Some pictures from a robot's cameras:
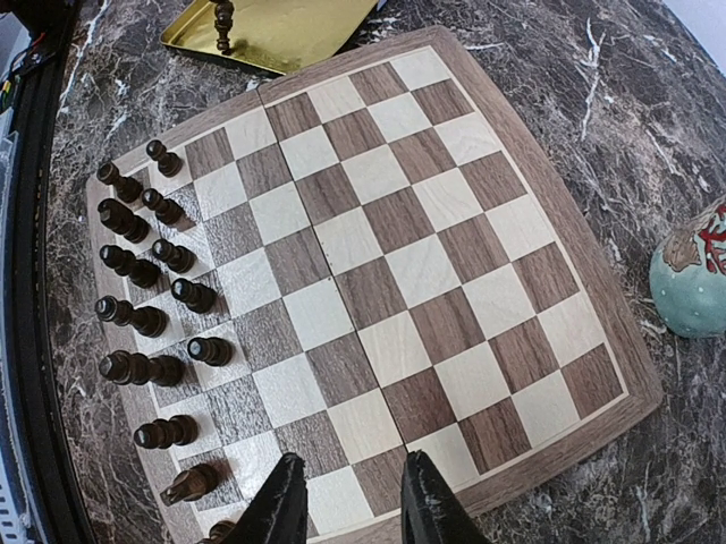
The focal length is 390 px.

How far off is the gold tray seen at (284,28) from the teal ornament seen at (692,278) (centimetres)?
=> 35.1 cm
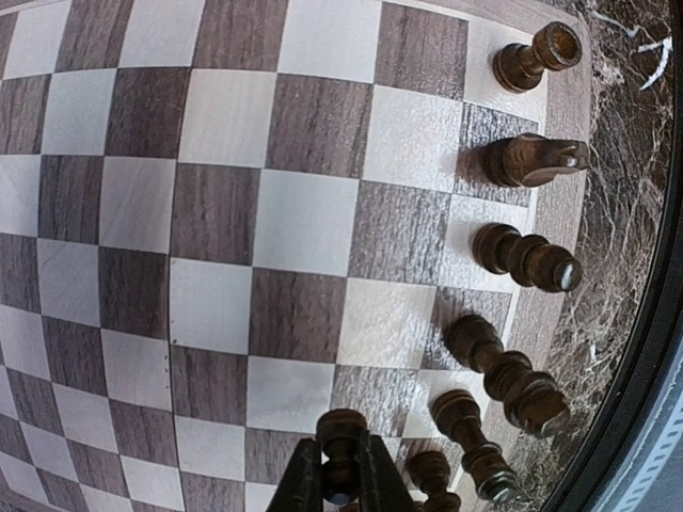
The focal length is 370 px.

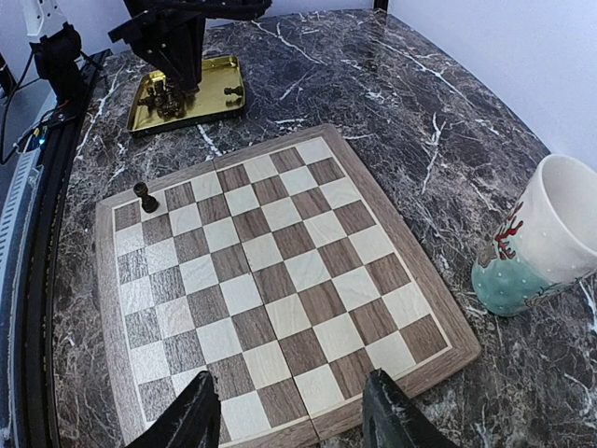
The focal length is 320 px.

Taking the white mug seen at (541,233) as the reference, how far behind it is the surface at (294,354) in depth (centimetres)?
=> 5.4 cm
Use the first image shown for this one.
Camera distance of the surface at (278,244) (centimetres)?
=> 20.7 cm
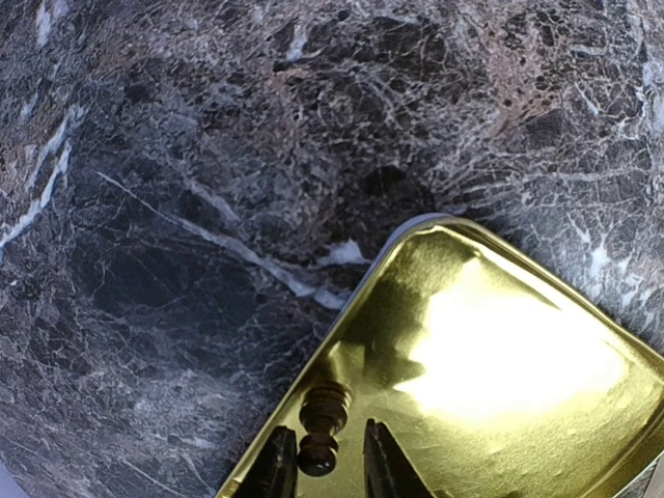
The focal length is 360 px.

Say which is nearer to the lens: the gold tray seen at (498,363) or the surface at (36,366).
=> the gold tray seen at (498,363)
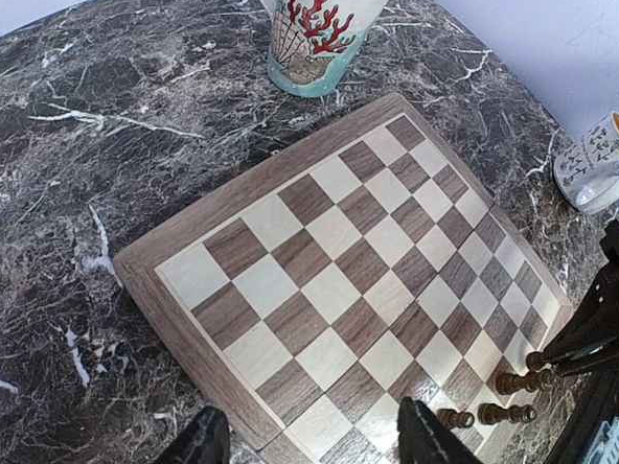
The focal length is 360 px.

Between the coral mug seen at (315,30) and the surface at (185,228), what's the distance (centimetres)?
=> 18.0 cm
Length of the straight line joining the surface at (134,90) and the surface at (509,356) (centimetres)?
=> 39.5 cm
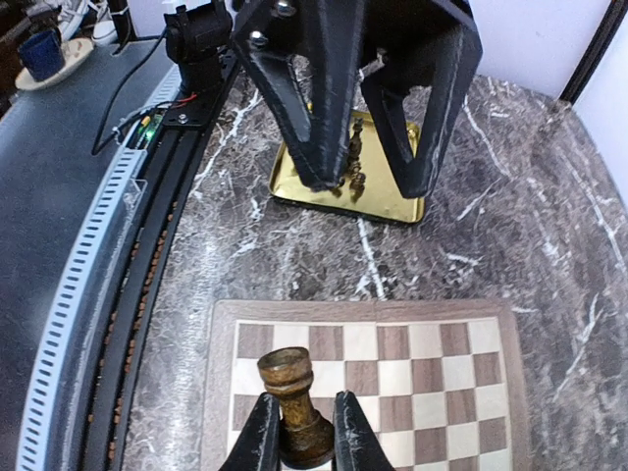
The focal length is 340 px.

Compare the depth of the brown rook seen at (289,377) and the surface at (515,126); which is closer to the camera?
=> the brown rook seen at (289,377)
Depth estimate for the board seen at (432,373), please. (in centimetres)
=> 25.8 cm
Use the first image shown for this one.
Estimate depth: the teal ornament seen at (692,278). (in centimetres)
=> 16.3 cm
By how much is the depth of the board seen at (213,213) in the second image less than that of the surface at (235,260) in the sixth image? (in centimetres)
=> 22.8 cm
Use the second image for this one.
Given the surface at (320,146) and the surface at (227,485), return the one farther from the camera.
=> the surface at (227,485)
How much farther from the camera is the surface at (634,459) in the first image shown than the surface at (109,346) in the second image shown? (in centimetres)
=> 6.7 cm
